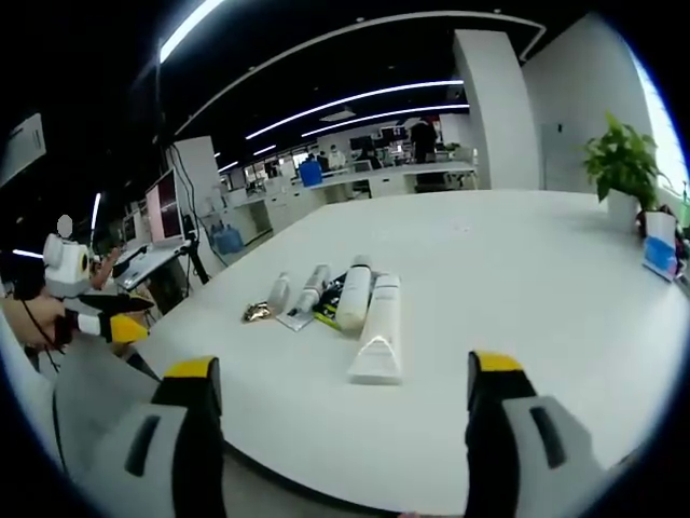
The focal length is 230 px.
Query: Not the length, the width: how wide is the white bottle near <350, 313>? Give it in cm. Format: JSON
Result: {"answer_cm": 4.0}
